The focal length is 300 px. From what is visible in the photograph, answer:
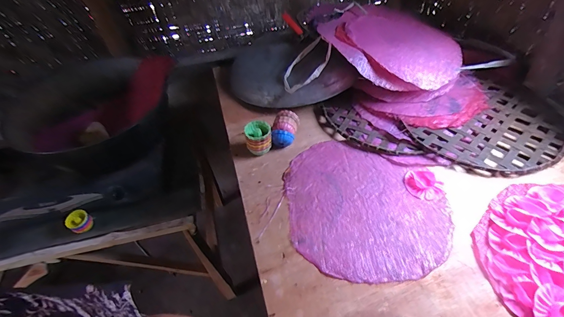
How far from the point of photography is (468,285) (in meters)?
0.511

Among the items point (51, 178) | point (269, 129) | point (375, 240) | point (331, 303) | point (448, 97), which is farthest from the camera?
point (51, 178)

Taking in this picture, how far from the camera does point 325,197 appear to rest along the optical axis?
25.60 inches

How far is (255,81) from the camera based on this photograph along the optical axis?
0.903m

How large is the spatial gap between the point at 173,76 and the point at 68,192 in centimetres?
63.5

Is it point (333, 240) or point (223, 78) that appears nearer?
point (333, 240)

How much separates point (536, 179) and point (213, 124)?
0.997 m

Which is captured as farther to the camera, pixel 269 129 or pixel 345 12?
pixel 345 12

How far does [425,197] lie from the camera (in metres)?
0.635

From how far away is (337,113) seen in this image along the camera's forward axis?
0.830 metres

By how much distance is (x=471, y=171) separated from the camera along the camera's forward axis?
668mm

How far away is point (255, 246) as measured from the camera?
590mm

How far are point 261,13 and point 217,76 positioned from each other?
46.7 cm

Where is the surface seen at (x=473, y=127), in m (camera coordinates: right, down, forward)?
(0.475, -0.078, 0.743)

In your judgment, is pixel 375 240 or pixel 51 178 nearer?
pixel 375 240

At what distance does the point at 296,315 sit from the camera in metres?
0.499

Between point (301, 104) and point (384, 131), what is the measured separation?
0.769 feet

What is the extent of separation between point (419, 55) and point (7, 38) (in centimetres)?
150.2

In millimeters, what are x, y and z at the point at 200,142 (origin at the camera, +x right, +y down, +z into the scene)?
(-335, -67, 1237)

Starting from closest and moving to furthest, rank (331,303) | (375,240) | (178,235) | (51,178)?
1. (331,303)
2. (375,240)
3. (51,178)
4. (178,235)

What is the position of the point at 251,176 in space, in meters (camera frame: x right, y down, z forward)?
(-0.071, 0.043, 0.708)

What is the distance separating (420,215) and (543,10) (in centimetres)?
72.0

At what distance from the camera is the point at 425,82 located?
0.771 metres
